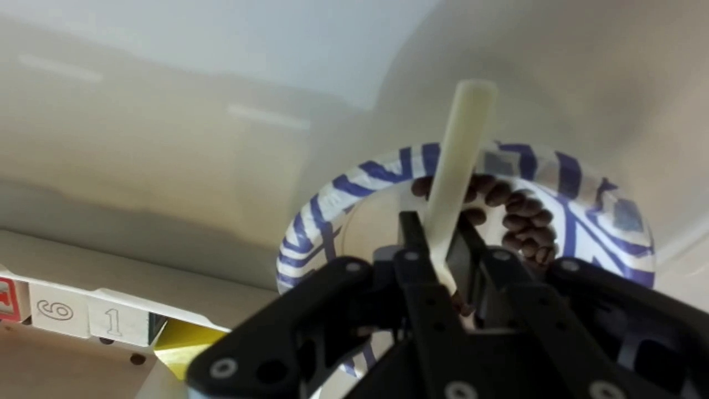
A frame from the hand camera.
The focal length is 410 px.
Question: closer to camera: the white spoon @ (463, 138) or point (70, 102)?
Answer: The white spoon @ (463, 138) is closer to the camera.

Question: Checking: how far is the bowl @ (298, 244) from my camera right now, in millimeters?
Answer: 156mm from the camera.

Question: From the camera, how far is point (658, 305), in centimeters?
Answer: Approximately 10.2cm.

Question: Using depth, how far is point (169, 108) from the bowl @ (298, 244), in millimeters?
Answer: Approximately 78mm.

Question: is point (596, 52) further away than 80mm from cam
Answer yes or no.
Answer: Yes.

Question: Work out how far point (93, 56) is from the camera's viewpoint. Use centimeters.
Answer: The camera is 15.7cm from point (93, 56).

